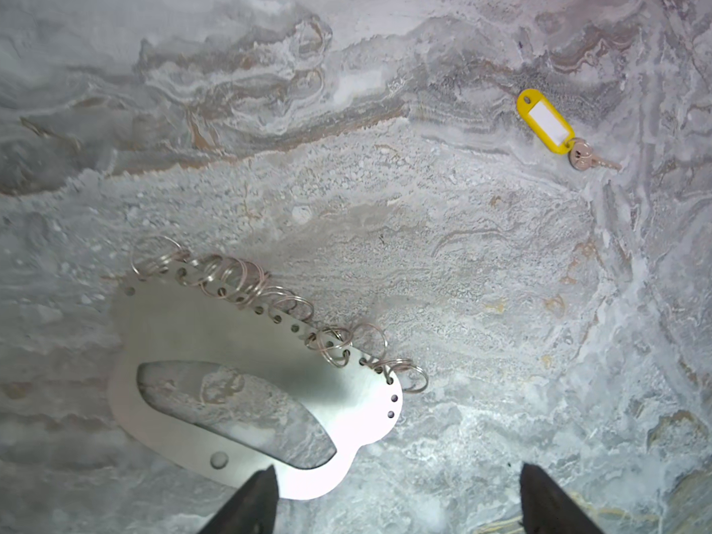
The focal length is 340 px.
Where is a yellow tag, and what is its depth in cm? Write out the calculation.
Pixel: (551, 127)
Opposite edges: (521, 92), (570, 149)
Apparent size = √((570 − 521)² + (149 − 92)²) = 75 px
True size ≈ 4.9 cm
Distance from the camera = focal length × true size / apparent size = 340 × 4.9 / 75 = 22.2 cm
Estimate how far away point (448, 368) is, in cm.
20.1
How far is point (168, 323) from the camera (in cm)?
17.0
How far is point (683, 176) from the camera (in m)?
0.25
